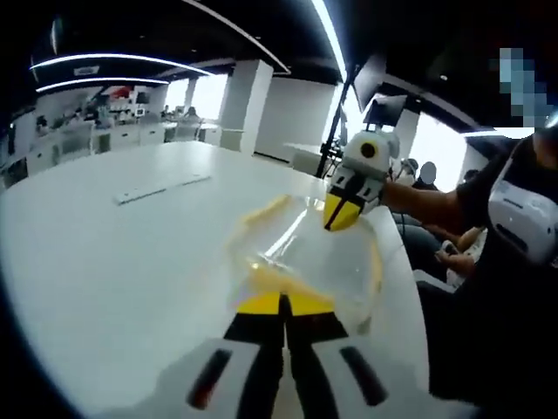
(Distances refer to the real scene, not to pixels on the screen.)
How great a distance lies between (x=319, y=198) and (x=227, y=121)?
4322 millimetres

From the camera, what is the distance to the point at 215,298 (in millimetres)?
174

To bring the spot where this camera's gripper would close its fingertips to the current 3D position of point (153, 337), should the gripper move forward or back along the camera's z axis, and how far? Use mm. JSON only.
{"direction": "back", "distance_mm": 19}

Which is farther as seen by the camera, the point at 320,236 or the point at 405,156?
the point at 405,156

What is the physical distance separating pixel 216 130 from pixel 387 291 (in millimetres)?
3290

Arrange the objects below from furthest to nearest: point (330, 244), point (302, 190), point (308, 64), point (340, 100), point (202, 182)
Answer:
1. point (308, 64)
2. point (340, 100)
3. point (302, 190)
4. point (202, 182)
5. point (330, 244)

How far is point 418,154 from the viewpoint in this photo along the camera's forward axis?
11.590 ft

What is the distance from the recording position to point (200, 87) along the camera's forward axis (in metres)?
4.41

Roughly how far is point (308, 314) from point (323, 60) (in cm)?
456.0

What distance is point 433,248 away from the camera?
926mm

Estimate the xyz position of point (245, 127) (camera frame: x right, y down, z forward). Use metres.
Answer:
(-0.881, -1.938, 3.977)

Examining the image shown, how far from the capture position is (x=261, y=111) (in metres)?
4.26

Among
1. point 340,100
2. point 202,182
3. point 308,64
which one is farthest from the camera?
point 308,64

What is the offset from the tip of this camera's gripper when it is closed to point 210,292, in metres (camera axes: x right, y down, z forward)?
(-0.078, 0.043, 0.056)

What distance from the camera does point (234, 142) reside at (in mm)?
3929

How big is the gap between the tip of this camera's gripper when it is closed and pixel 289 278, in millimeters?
119

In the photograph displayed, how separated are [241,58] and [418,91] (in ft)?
13.96

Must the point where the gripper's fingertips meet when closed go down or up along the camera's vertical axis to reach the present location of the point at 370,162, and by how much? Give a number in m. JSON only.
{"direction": "up", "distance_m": 0.120}

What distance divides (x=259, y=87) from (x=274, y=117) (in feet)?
3.29

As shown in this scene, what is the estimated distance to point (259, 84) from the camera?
368.5 centimetres

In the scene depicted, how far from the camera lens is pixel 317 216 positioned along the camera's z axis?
0.44 m

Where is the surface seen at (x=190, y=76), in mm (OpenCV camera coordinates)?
(-3091, -4444, 4368)

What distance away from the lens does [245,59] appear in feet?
11.02

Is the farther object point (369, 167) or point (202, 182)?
point (202, 182)

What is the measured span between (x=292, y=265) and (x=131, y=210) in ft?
1.02

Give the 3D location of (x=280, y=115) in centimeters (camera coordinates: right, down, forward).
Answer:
(-6.6, -252.7, 452.4)

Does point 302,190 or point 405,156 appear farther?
point 405,156
